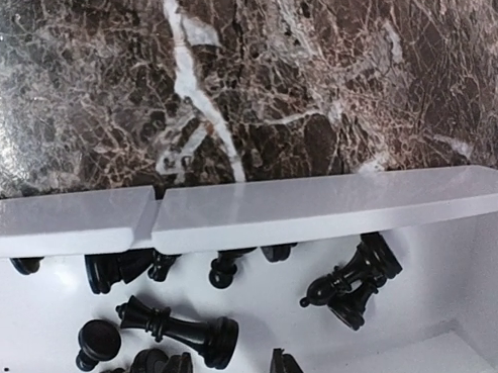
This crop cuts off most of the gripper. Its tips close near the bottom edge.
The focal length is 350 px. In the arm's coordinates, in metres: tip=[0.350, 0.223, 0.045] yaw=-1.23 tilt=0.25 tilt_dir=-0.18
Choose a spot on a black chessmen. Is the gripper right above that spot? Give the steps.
Black chessmen: pixel (213, 340)
Where the gripper would land: (226, 346)
Offset right in the image ~ -0.005 m
Offset up in the image ~ 0.002 m
Image right, in the arm's axes = (cos(yaw), sin(yaw)) = (cos(-1.23), sin(-1.23)) = (0.334, -0.942)
Image up, in the arm's axes = (-sin(yaw), cos(yaw)) = (0.942, 0.334)
Move = offset right * image right + offset up * image up = -0.005 * (0.334, -0.942) + 0.002 * (0.942, 0.334) = (0.000, 0.005) m
Goal = tip + move = (0.350, 0.223) + (0.000, 0.005) = (0.350, 0.228) m
Length of the move = sqrt(0.000**2 + 0.005**2) = 0.005 m
Lined up (within 0.02 m)? 0.005 < 0.02, so yes
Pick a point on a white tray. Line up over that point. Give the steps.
White tray: pixel (469, 230)
Where the gripper would land: (226, 346)
Offset right in the image ~ 0.105 m
Offset up in the image ~ 0.027 m
Image right, in the arm's axes = (cos(yaw), sin(yaw)) = (cos(-1.23), sin(-1.23)) = (0.334, -0.942)
Image up, in the arm's axes = (-sin(yaw), cos(yaw)) = (0.942, 0.334)
Move = offset right * image right + offset up * image up = 0.105 * (0.334, -0.942) + 0.027 * (0.942, 0.334) = (0.061, -0.090) m
Goal = tip + move = (0.350, 0.223) + (0.061, -0.090) = (0.411, 0.133) m
Length of the move = sqrt(0.061**2 + (-0.090)**2) = 0.109 m
Lined up to begin with (within 0.02 m)? 0.109 >= 0.02, so no
